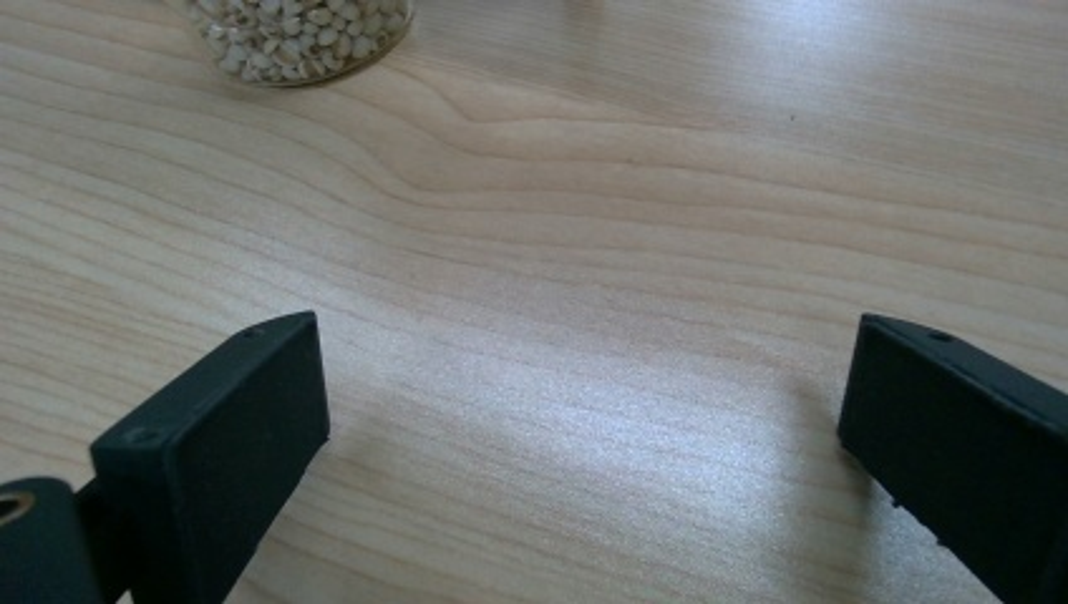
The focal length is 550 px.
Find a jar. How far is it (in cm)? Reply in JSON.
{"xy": [283, 44], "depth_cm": 13.8}
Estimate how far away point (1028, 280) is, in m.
0.11
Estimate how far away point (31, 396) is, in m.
0.11
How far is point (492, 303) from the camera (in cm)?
11.5
